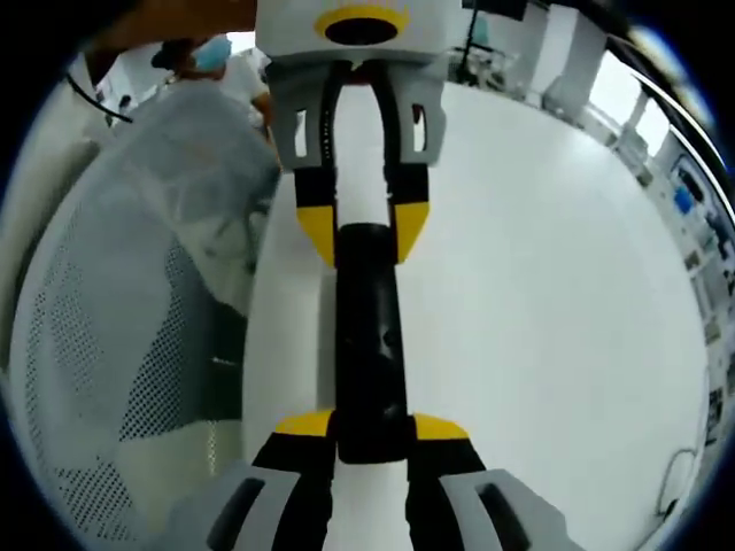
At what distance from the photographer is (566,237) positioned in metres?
0.220

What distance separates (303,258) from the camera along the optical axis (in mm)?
195

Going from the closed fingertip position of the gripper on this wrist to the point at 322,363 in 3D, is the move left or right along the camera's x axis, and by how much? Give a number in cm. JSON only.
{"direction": "left", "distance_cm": 4.3}

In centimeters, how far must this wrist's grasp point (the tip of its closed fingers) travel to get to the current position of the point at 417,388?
3.4

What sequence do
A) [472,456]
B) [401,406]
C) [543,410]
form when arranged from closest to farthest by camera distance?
[472,456]
[401,406]
[543,410]

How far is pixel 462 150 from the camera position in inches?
11.06

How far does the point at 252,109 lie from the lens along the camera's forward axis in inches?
23.98

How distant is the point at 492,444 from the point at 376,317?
12.7 cm

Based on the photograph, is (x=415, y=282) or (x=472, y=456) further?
(x=415, y=282)

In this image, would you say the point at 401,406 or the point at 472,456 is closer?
the point at 472,456

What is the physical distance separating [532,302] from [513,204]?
0.417ft

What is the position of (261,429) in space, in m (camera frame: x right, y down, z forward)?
(-0.074, 0.094, 0.136)

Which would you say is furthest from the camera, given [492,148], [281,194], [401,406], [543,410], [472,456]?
[492,148]

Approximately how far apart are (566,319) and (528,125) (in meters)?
0.509

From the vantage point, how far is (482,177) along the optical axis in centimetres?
25.5

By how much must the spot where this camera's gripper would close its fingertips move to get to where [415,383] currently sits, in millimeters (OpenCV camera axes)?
(20, 6, 27)

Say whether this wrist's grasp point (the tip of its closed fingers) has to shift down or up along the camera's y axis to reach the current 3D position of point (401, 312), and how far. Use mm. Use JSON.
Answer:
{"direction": "up", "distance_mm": 41}

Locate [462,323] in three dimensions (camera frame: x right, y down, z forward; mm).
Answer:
(70, 22, 173)

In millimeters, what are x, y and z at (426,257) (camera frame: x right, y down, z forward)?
(48, -30, 198)

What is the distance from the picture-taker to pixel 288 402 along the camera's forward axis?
5.76 inches

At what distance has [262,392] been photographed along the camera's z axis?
0.148 metres

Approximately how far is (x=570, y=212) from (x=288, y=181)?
374mm

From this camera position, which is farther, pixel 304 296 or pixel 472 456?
pixel 304 296

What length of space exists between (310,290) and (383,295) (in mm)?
66

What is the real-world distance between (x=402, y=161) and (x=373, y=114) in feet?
0.999

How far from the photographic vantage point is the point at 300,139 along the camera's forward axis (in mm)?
282

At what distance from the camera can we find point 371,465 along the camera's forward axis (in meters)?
0.130
